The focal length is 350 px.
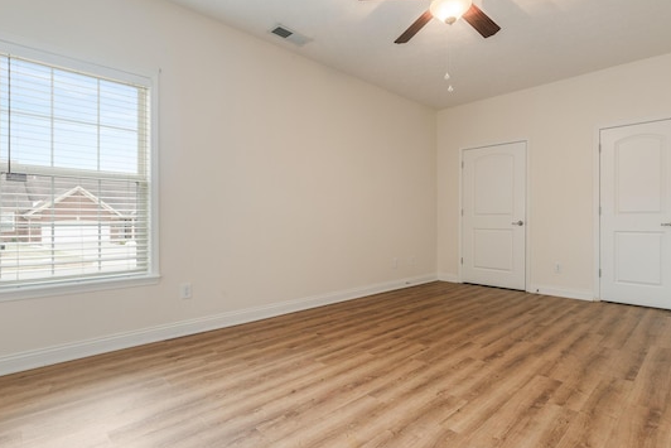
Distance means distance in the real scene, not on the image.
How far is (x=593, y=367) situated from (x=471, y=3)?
2631 mm

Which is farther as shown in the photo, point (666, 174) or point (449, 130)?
point (449, 130)

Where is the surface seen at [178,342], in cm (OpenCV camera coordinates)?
(-129, 98, 297)

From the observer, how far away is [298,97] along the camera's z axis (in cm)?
396

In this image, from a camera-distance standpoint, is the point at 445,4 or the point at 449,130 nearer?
the point at 445,4

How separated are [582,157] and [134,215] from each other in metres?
5.12

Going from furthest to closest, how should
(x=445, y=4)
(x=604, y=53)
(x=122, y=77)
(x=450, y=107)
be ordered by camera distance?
(x=450, y=107)
(x=604, y=53)
(x=122, y=77)
(x=445, y=4)

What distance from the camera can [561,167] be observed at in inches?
182

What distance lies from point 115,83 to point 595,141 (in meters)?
5.21

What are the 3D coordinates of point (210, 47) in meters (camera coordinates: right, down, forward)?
(-1.15, -1.63, 3.30)

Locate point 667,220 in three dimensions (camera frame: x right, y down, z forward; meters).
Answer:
(3.75, -0.04, 3.84)

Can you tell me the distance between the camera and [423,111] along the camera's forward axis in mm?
5653

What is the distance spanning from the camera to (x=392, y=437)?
1661mm

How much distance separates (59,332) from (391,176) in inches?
159

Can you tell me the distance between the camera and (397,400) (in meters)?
1.99

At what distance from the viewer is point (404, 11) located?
309 centimetres

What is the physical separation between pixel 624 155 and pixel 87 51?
553 cm

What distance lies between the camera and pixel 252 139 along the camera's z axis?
3.58 meters

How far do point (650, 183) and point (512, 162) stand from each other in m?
1.59

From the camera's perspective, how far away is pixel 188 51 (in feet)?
10.4

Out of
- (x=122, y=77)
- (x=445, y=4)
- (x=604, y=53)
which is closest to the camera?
(x=445, y=4)

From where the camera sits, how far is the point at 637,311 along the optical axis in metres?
3.84

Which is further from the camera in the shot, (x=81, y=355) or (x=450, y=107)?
(x=450, y=107)
